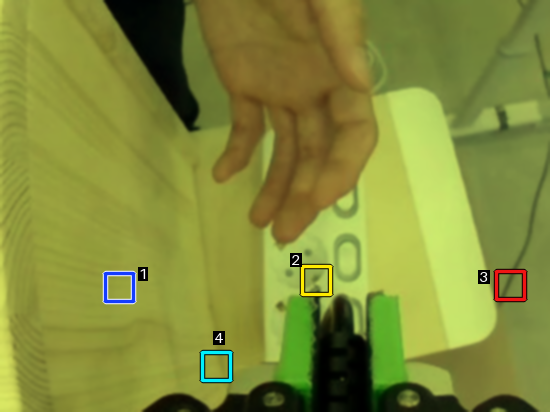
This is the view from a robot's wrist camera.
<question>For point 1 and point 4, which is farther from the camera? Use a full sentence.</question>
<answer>When point 1 and point 4 are compared by camera distance, the farther is point 4.</answer>
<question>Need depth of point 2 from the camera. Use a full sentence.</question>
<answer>The distance between the camera and point 2 comes out to 37.2 centimetres.</answer>
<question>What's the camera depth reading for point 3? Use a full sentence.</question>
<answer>Point 3 lies at roughly 132.7 centimetres from the camera.</answer>
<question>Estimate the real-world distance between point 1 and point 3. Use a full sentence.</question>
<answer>A string stretched from point 1 to point 3 would measure 128.5 centimetres.</answer>
